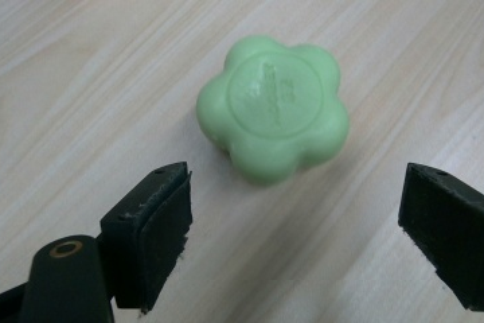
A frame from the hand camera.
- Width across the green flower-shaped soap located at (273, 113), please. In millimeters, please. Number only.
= 62
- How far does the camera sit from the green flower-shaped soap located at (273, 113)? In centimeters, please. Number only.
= 11.3
